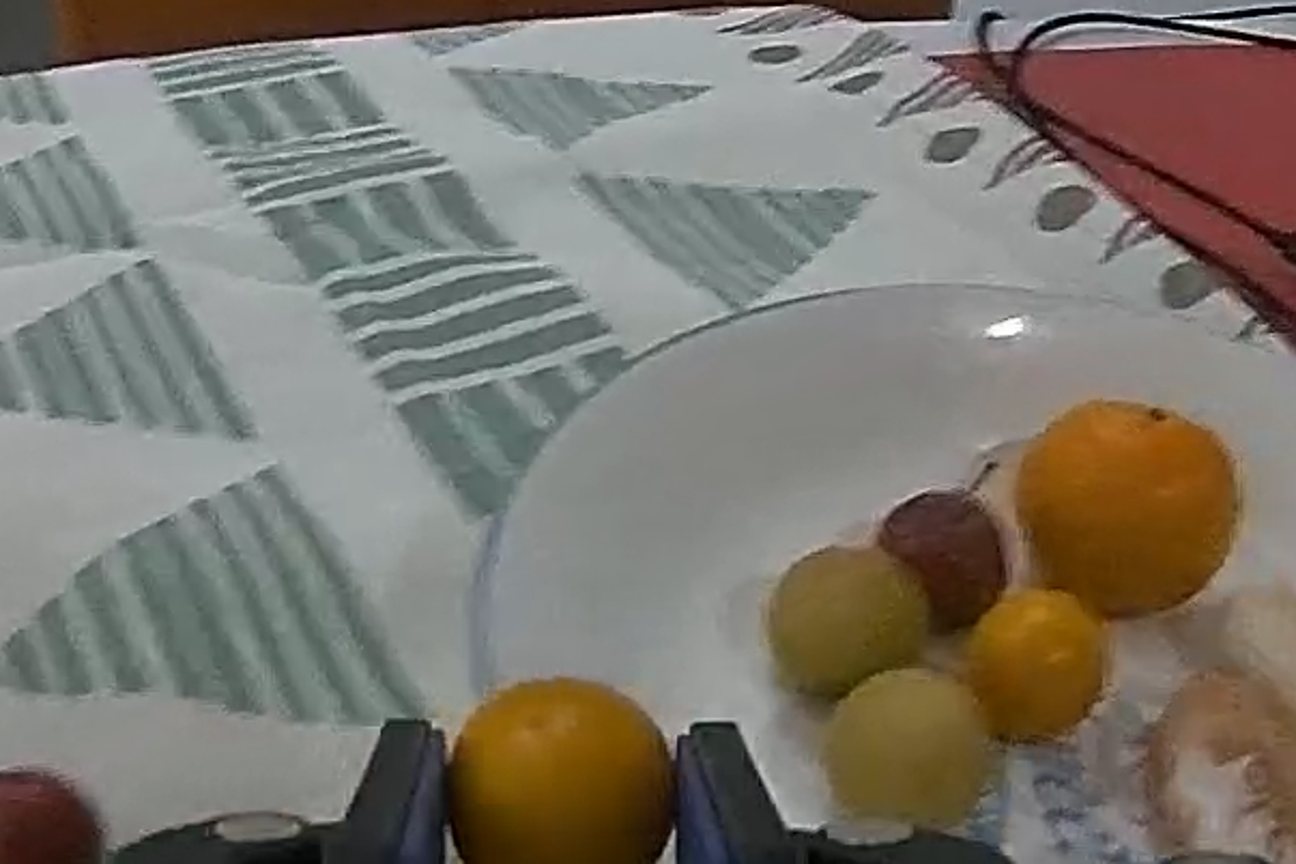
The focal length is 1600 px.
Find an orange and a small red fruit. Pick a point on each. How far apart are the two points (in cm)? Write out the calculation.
Orange: pixel (1129, 504), depth ≈ 27.5 cm
Small red fruit: pixel (31, 832), depth ≈ 21.0 cm
Gap in the image plane ≈ 18.1 cm
Depth gap = 27.5 − 21.0 = 6.5 cm
Straight-line distance = √(gap in the image plane² + depth gap²) = √(18.1² + 6.5²) = 19.2 cm
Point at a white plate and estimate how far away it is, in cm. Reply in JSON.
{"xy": [783, 426], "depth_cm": 29.7}
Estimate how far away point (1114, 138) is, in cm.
50.6
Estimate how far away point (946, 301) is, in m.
0.319
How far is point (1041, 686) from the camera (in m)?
0.248
